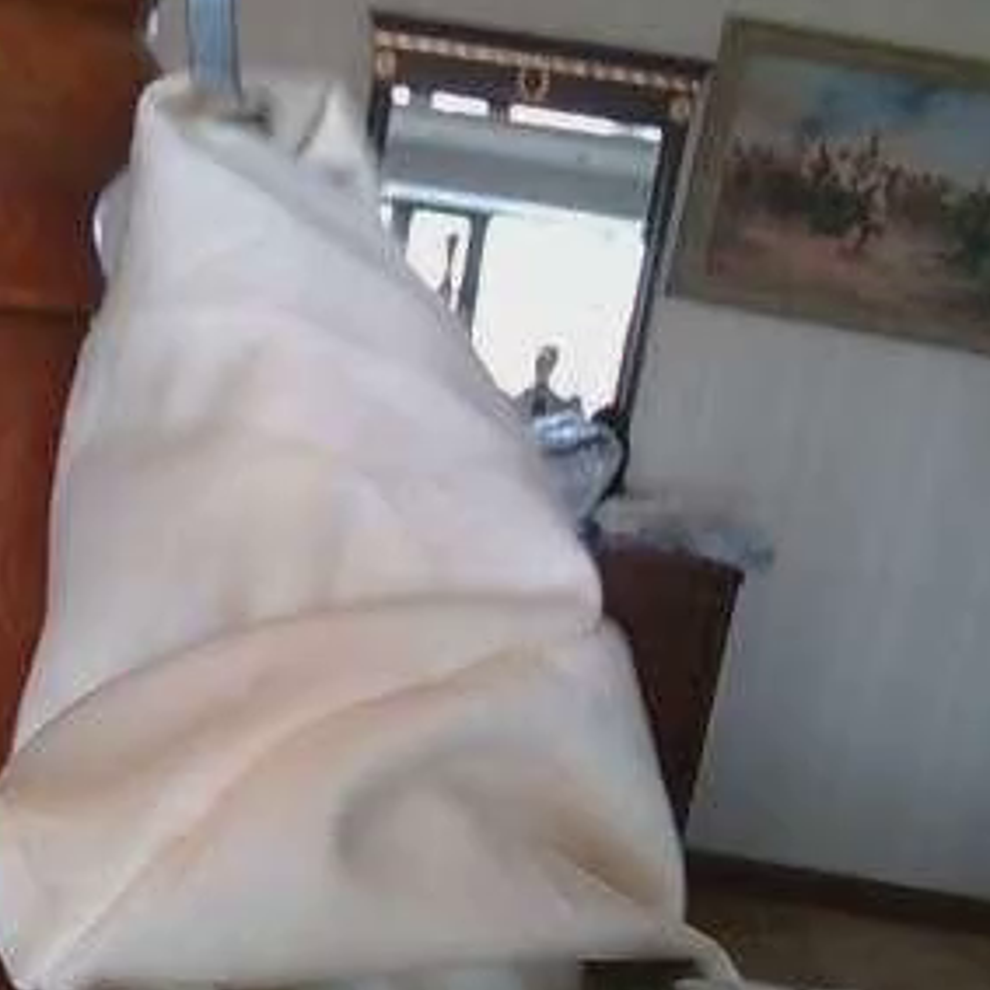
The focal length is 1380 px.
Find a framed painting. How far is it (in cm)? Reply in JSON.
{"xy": [879, 183], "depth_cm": 308.7}
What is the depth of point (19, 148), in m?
0.24
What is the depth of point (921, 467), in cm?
323.3
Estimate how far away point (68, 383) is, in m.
0.26
